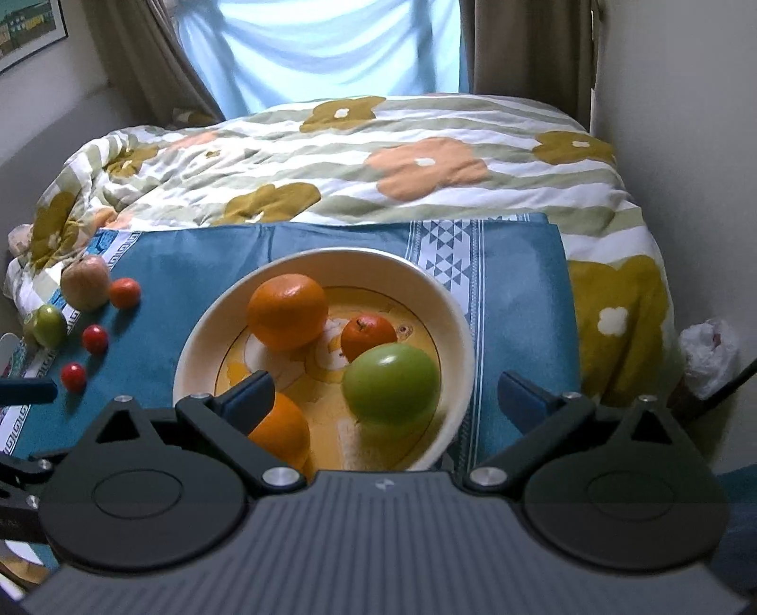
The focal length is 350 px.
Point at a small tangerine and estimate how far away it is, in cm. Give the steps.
Position in the image: (368, 335)
Edges: (340, 345), (390, 322)
Apparent span = √((390 − 340)² + (345 − 322)²) = 55 px
Physical span ≈ 3.6 cm
Distance = focal length × physical span / apparent span = 350 × 3.6 / 55 = 22.9 cm
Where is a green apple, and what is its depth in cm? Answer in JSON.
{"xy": [392, 383], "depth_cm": 15.6}
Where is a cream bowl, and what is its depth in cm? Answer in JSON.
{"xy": [443, 319], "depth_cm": 22.8}
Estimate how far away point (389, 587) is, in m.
0.033
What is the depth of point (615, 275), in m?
0.463
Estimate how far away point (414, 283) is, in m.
0.251
